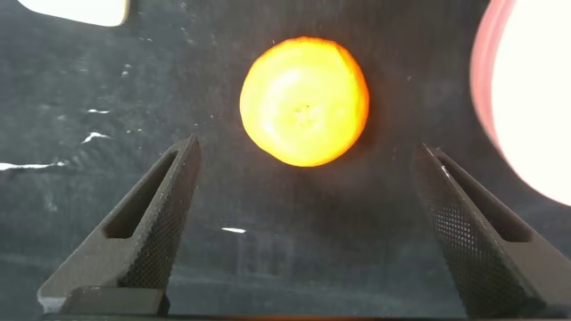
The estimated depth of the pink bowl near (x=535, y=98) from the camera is 4.8 inches.
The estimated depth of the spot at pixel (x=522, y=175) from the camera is 5.4 inches.
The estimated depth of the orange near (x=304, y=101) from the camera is 5.9 inches.
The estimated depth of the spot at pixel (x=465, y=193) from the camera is 3.6 inches.
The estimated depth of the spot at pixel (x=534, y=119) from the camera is 5.0 inches.
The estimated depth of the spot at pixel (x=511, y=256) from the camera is 2.9 inches.
